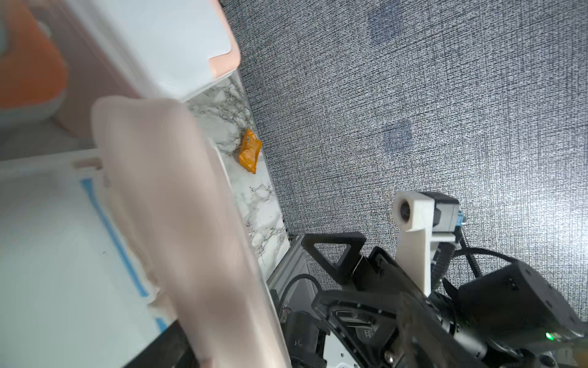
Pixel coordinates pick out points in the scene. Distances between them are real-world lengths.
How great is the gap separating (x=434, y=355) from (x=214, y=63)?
0.269m

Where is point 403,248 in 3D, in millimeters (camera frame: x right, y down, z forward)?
(95, 52, 189)

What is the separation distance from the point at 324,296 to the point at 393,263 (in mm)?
90

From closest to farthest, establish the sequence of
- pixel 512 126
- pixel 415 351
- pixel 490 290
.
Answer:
pixel 415 351 < pixel 490 290 < pixel 512 126

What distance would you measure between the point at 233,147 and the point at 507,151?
0.587m

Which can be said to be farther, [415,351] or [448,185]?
[448,185]

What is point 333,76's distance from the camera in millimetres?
514

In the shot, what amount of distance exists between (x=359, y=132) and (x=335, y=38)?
215 mm

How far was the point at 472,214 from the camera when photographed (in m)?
0.496

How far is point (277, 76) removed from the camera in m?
0.561

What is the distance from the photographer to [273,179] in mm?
659

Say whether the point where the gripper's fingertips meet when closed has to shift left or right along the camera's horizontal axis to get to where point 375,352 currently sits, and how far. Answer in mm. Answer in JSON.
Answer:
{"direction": "right", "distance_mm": 52}

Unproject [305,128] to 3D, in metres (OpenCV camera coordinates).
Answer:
(0.015, -0.155, 0.578)

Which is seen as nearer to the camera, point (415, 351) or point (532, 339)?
point (415, 351)

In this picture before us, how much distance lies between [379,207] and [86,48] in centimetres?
58.1

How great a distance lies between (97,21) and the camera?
133 mm

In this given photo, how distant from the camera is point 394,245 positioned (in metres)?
0.586

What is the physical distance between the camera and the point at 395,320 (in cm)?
13.9

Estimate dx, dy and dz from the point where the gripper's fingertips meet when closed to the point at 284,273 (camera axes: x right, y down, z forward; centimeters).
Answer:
(-4.4, 16.6, 46.1)

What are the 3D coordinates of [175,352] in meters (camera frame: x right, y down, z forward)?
(-0.041, 0.050, 0.066)

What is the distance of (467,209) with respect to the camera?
49.7cm

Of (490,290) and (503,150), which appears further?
(503,150)

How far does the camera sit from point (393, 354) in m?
0.140

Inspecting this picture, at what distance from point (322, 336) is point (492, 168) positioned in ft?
1.609

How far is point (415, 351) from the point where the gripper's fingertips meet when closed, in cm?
4.8

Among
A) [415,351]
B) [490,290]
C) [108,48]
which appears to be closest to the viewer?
[415,351]

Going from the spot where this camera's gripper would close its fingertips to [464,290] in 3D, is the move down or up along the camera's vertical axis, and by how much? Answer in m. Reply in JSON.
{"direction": "down", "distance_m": 0.041}
